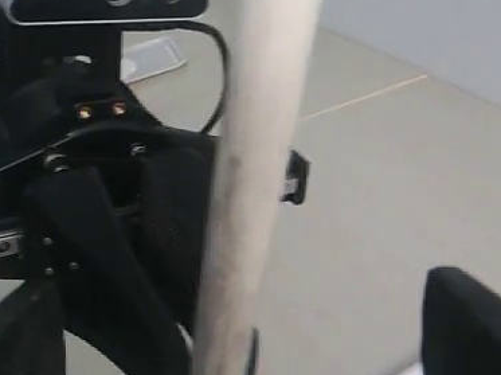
Quick one: lateral offset from the jaws to the drumstick seen at <267, 110> in millimeters? Tell me briefly. -> Laterally, the drumstick seen at <267, 110> lies away from the gripper tips by 4 millimetres right.
